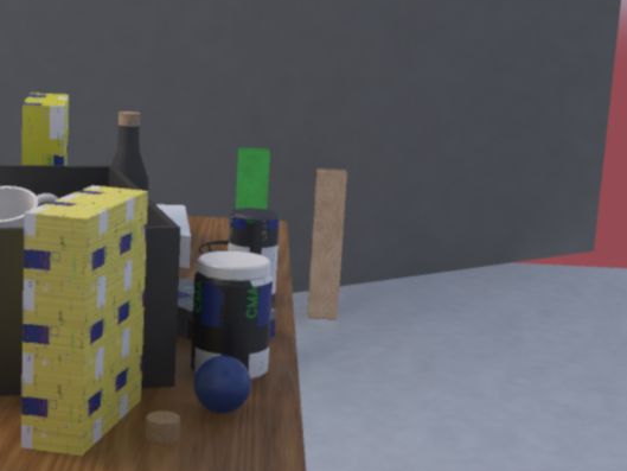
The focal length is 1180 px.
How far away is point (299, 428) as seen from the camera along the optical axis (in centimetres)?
114.3

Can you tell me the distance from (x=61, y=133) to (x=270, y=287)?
557 millimetres

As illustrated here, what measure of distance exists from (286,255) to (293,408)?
69.4 centimetres

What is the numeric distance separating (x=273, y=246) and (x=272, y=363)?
260 mm

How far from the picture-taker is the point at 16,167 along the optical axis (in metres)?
1.524

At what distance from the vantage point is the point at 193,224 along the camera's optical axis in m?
2.068

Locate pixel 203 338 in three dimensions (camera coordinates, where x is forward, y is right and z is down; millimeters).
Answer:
(1256, -117, 109)

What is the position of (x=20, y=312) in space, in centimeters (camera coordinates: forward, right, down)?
(117.0, -28.9, 7.6)

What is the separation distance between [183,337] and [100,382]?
341mm

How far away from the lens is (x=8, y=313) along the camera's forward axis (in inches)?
45.92

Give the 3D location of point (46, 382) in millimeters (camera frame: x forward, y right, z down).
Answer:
(1039, -234, 129)

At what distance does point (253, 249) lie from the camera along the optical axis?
5.073 feet

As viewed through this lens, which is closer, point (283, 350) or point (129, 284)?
point (129, 284)

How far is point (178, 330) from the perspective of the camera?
1.416 metres

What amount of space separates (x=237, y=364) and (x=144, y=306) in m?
0.124

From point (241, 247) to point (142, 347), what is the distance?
354mm

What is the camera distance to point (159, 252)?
1203 millimetres

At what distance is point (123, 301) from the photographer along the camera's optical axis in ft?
3.650

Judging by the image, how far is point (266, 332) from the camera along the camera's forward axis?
1270 millimetres
